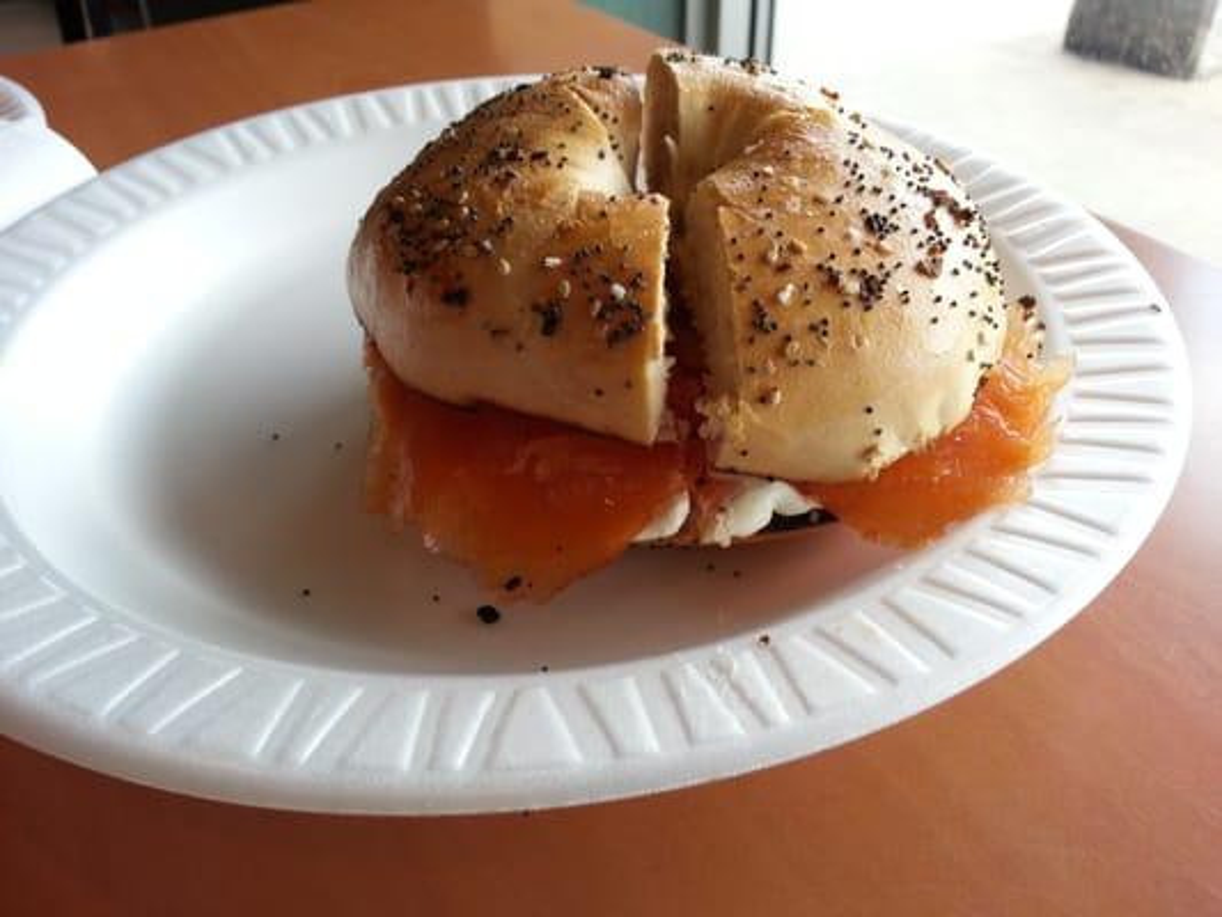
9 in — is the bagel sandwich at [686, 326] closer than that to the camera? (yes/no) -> no
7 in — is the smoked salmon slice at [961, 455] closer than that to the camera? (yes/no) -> no
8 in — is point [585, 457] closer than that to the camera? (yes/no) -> no
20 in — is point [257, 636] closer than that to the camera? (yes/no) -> yes
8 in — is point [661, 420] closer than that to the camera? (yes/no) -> no
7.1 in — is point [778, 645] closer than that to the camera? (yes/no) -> no
